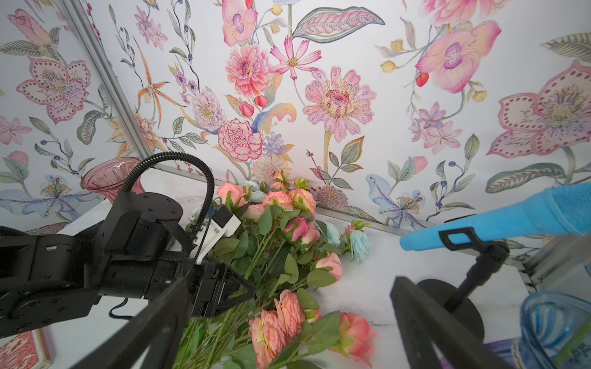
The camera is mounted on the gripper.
Operator: How far does the pale blue blooms at pixel (x=359, y=241) lie from the point of view of this shot? Give it in cm. Answer in a sentence.
Robot: The estimated depth of the pale blue blooms at pixel (x=359, y=241) from the camera is 43.9 cm.
Operator: How far does the camera sit from point (x=345, y=335)? Give it in cm. Answer in a sentence.
Robot: From the viewpoint of this photo, point (x=345, y=335) is 32.9 cm away.
Operator: If I'm looking through this camera, how far away is point (x=436, y=40)? Give it in cm. Answer in a sentence.
Robot: Measured from the camera, point (x=436, y=40) is 33.2 cm away.
Operator: How far is point (x=323, y=236) from me, looking through this camera? Give it in cm. Answer in a sentence.
Robot: The depth at point (x=323, y=236) is 46.2 cm.
Operator: The pale blue blooms at pixel (x=359, y=241) from point (x=516, y=260), distance? Give it in cm. Answer in a sentence.
Robot: The distance separating the pale blue blooms at pixel (x=359, y=241) and point (x=516, y=260) is roughly 39.0 cm.
Operator: Point (x=516, y=260) and point (x=202, y=297): which of them is farther from the lens? Answer in a sentence.
Robot: Checking point (x=516, y=260) against point (x=202, y=297), the farther from the camera turns out to be point (x=516, y=260).
Operator: Give me the range from the camera to point (x=439, y=177). Give it in cm. Answer in a sentence.
Robot: Looking through the camera, point (x=439, y=177) is about 44.6 cm away.
Operator: Point (x=247, y=63) is how far from the camera? Give it in cm. Answer in a sentence.
Robot: The estimated depth of point (x=247, y=63) from the camera is 46.9 cm.
